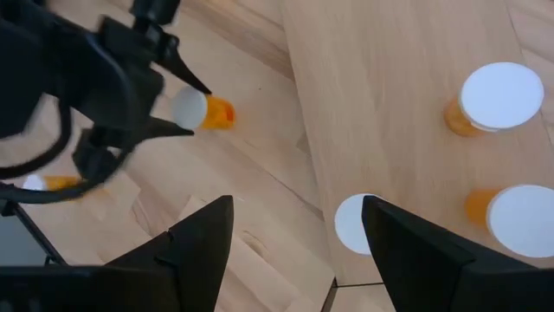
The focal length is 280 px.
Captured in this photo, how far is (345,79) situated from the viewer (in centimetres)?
28.4

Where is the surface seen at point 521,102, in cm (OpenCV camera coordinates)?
(16.0, -3.6, 17.9)

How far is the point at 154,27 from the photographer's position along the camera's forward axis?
23.4 cm

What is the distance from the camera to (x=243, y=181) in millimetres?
365

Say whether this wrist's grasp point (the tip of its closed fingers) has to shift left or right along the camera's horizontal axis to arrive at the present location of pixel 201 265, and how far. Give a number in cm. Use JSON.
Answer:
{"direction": "left", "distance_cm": 2.9}

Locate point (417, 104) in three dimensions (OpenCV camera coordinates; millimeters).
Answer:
(134, -50, 260)

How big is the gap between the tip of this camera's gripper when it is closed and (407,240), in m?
0.04

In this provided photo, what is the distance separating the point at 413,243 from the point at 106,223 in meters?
0.48

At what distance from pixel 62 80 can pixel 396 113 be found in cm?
27.7

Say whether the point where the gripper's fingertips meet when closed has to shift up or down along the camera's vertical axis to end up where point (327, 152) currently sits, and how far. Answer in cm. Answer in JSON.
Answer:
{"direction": "up", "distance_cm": 2.4}

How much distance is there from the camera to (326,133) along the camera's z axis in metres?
0.29

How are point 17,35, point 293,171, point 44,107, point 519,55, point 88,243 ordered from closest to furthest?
point 17,35 → point 519,55 → point 293,171 → point 88,243 → point 44,107

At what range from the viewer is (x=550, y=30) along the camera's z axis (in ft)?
0.88

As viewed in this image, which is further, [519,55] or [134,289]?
[519,55]

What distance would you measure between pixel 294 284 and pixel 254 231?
80mm

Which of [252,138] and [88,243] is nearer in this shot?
[252,138]

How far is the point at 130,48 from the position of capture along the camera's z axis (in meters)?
0.19

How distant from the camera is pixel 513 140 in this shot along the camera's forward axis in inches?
9.19

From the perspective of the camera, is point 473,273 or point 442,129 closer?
point 473,273

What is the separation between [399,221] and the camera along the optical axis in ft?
0.27

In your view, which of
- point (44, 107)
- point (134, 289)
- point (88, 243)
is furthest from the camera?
point (44, 107)

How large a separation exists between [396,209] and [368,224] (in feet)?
0.05

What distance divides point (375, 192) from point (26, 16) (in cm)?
30.0

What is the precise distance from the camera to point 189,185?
393mm

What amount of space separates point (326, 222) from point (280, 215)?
0.08 meters

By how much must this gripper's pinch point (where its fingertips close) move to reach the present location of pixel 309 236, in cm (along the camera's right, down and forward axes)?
(3.1, 7.4, 22.3)

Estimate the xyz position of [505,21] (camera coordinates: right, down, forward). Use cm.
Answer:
(20.2, -11.9, 24.1)
